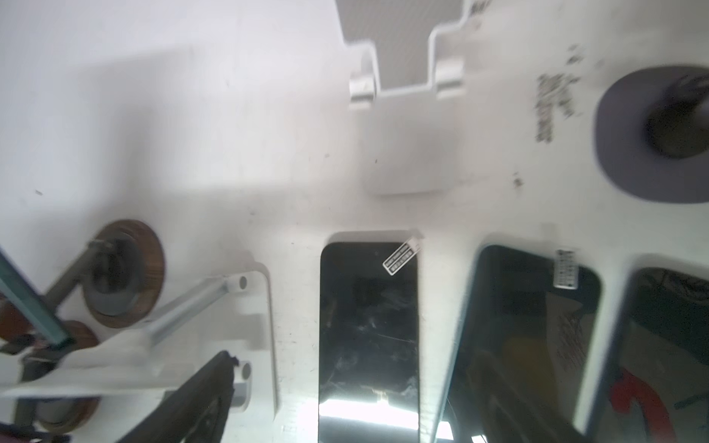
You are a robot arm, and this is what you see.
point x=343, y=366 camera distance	0.185 m
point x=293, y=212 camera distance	0.210 m
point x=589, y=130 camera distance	0.168 m
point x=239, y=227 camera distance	0.221 m
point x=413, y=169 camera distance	0.187 m
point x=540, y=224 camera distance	0.170 m
